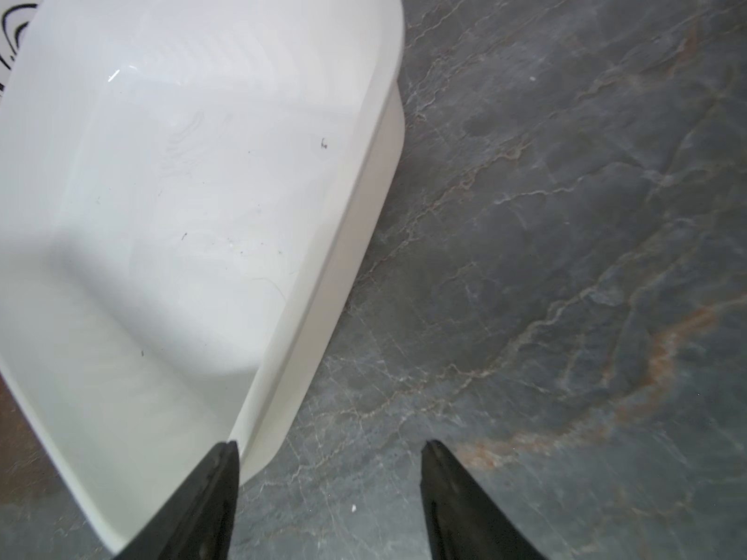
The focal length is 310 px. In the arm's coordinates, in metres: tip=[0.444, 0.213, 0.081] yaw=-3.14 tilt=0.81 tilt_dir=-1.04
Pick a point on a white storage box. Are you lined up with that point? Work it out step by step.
White storage box: pixel (186, 168)
Spot straight below the gripper: (395, 416)
Gap right in the image: about -0.155 m
Gap up in the image: about 0.158 m
Image right, in the arm's axes = (cos(yaw), sin(yaw)) = (cos(-3.14), sin(-3.14)) = (-1.000, -0.002)
Image up, in the arm's axes = (-sin(yaw), cos(yaw)) = (0.002, -1.000)
Move = gap right * image right + gap up * image up = -0.155 * (-1.000, -0.002) + 0.158 * (0.002, -1.000) = (0.155, -0.158) m
Target = tip + move = (0.444, 0.213) + (0.155, -0.158) = (0.599, 0.055) m
Distance to move = sqrt(0.155^2 + (-0.158)^2) = 0.221 m
Lined up (within 0.02 m)? 0.221 >= 0.02, so no
